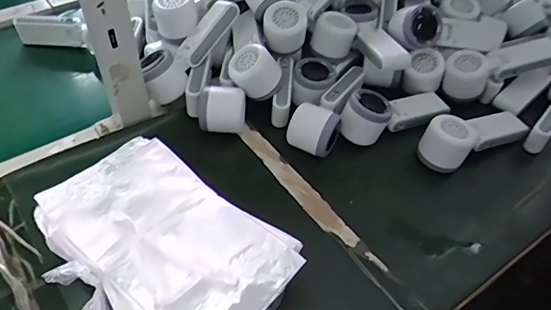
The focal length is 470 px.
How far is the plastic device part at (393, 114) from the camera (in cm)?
63.9
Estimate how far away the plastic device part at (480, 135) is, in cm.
61.1
